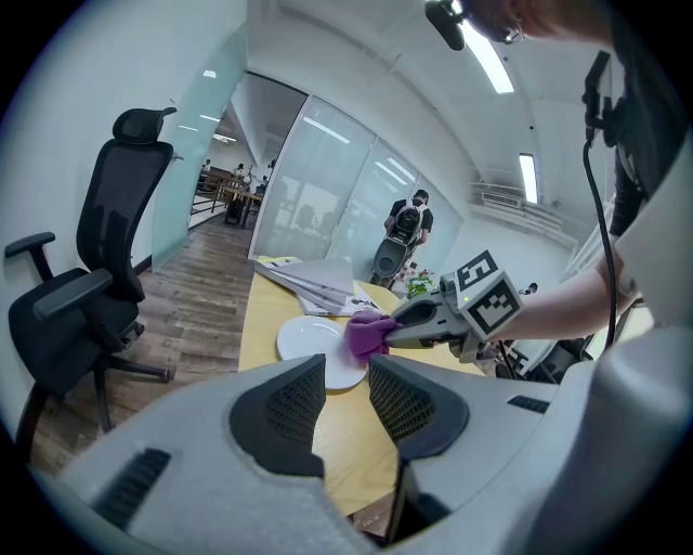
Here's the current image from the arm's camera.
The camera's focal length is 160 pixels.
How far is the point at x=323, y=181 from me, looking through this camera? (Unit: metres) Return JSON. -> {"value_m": 2.04}
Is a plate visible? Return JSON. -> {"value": true}
